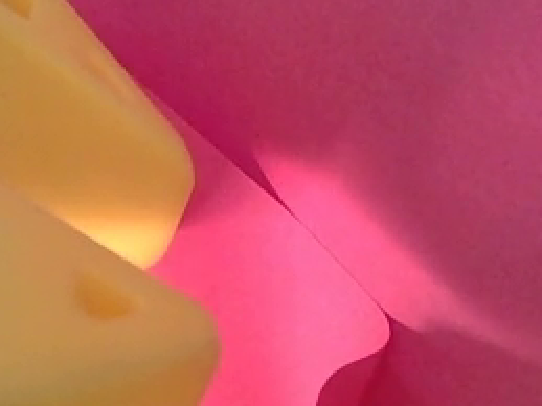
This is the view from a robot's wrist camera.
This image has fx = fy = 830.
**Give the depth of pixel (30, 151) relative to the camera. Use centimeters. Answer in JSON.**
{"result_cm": 7.1}

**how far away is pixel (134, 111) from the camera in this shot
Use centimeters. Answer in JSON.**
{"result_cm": 7.8}

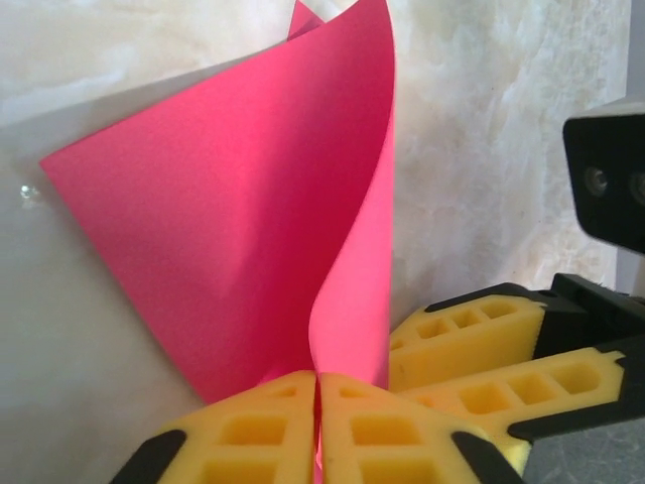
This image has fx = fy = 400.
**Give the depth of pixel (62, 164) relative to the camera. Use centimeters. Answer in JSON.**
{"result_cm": 6.7}

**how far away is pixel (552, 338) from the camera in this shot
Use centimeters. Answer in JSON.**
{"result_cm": 11.7}

